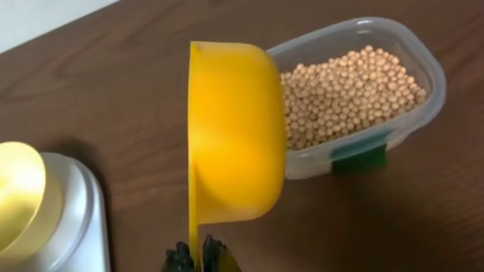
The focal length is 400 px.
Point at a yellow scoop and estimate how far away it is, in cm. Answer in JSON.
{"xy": [235, 100], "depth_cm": 9.9}
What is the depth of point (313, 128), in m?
0.331
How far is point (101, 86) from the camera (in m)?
0.511
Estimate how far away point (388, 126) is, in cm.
28.7
